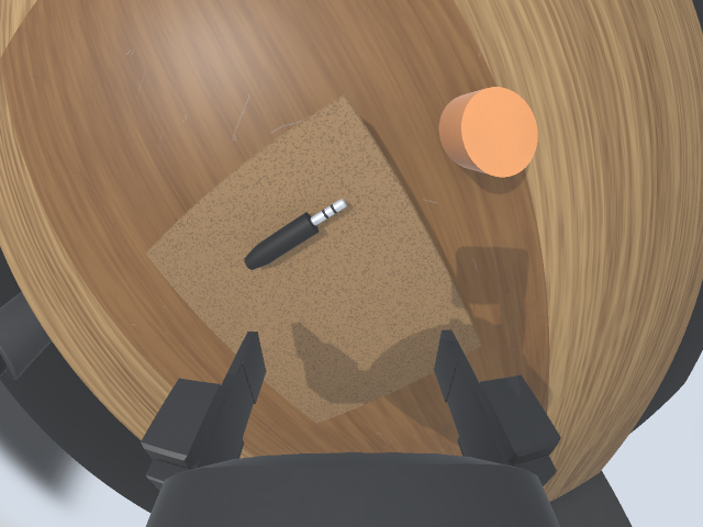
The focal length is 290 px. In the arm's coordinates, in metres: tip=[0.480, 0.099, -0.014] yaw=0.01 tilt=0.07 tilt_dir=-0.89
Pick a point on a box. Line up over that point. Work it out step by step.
Box: at (333, 287)
Going straight down, the gripper lands at: (347, 314)
Gap right in the picture ≈ -0.006 m
Gap up in the picture ≈ 0.014 m
Picture right, in the arm's axes = (cos(yaw), sin(yaw)) = (cos(0.01), sin(0.01)) = (1.000, 0.010)
Picture up, in the arm's axes = (-sin(yaw), cos(yaw)) = (-0.010, 1.000)
Move = gap right × picture right + gap up × picture up = -0.006 × (1.000, 0.010) + 0.014 × (-0.010, 1.000) = (-0.006, 0.014) m
New position = tip + move = (0.480, 0.099) + (-0.006, 0.014) = (0.474, 0.113) m
Distance to move = √((-0.006)² + 0.014²) = 0.015 m
Lined up before moving (within 0.02 m)? 0.015 < 0.02, so yes
